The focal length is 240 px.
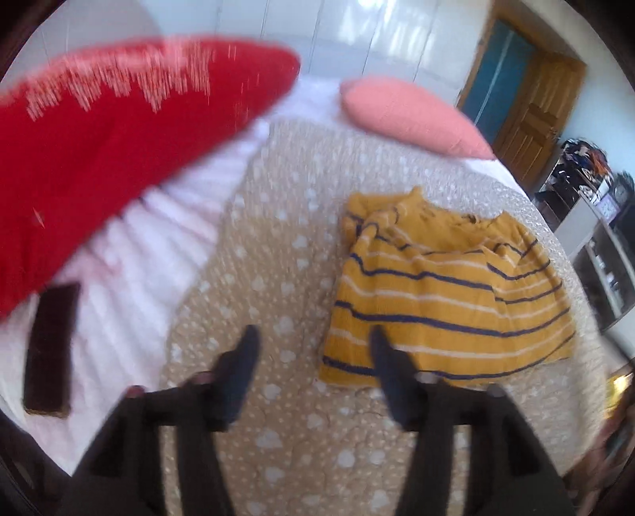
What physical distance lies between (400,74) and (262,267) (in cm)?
205.2

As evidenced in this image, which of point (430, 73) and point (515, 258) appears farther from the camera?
point (430, 73)

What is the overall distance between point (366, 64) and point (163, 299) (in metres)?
2.040

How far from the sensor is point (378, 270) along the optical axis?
199 millimetres

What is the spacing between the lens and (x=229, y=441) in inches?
4.98

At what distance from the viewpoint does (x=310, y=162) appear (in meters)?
0.356

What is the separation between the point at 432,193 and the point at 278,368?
376 mm

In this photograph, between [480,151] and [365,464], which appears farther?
[480,151]

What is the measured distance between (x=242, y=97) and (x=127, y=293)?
0.327 metres

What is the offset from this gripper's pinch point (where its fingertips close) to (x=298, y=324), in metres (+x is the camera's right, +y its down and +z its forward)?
(-0.013, 0.014, 0.066)

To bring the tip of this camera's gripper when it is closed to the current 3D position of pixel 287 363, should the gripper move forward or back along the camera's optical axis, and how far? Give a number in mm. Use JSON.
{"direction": "forward", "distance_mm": 43}

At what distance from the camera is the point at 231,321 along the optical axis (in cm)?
18.5

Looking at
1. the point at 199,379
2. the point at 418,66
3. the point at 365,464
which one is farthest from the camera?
the point at 418,66

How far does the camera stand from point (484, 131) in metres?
2.076

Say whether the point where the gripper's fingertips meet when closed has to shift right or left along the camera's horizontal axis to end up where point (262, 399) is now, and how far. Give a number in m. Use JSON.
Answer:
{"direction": "left", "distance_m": 0.036}

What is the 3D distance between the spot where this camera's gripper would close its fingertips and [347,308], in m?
0.053

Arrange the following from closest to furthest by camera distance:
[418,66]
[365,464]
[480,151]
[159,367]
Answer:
[365,464]
[159,367]
[480,151]
[418,66]

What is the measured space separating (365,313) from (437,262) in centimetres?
8.3

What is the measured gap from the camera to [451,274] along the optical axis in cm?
18.9

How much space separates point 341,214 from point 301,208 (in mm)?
51

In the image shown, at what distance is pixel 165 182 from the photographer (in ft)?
0.909

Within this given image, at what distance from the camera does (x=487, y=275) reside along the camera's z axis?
0.193 meters

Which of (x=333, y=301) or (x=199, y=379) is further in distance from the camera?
(x=333, y=301)

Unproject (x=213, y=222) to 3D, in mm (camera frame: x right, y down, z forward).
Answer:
(-111, -48, 248)

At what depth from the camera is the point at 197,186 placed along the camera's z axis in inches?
11.33

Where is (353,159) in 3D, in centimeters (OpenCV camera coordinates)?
(6.8, -18.4, 39.1)

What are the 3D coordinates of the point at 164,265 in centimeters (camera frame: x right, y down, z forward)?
(-14.5, 0.0, 20.6)
